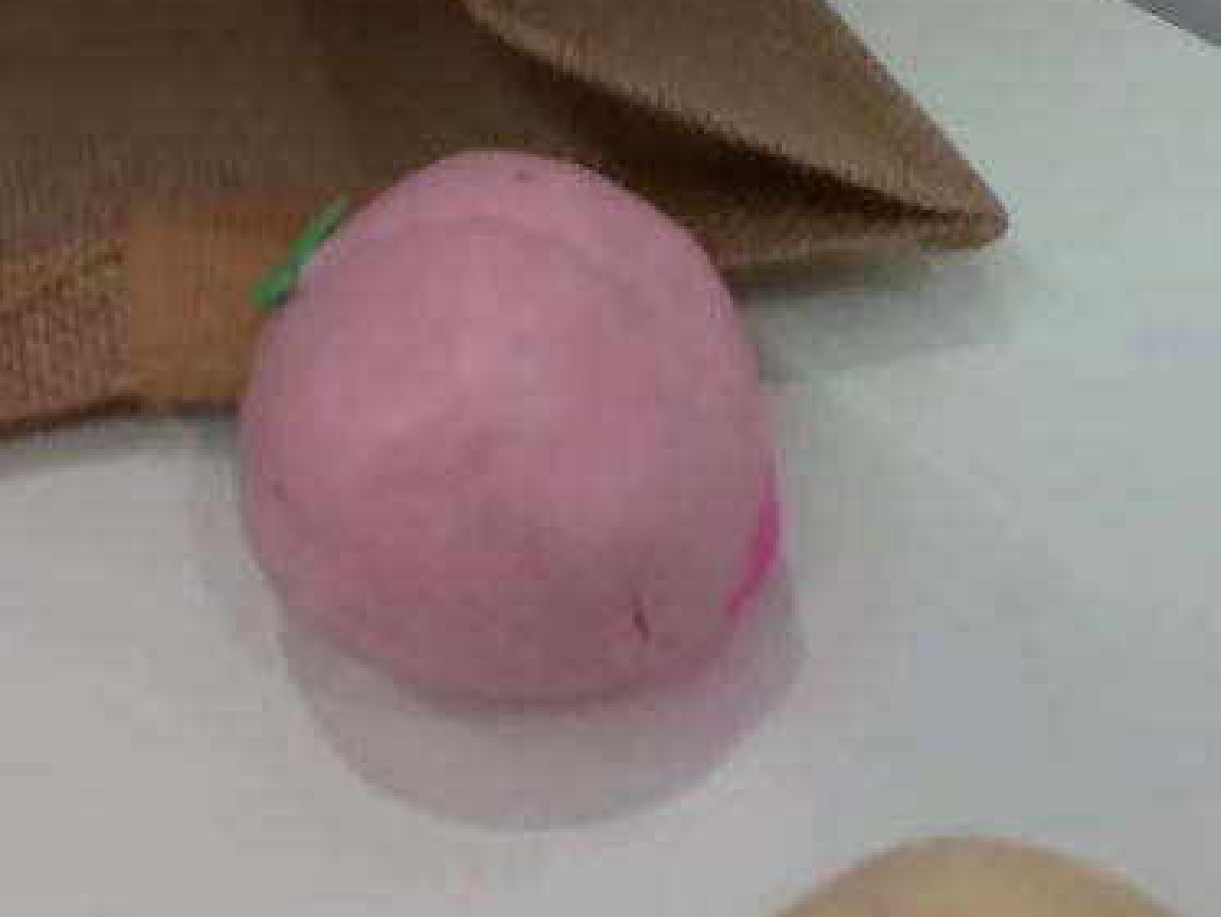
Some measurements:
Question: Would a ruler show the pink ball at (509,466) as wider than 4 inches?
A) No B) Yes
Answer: A

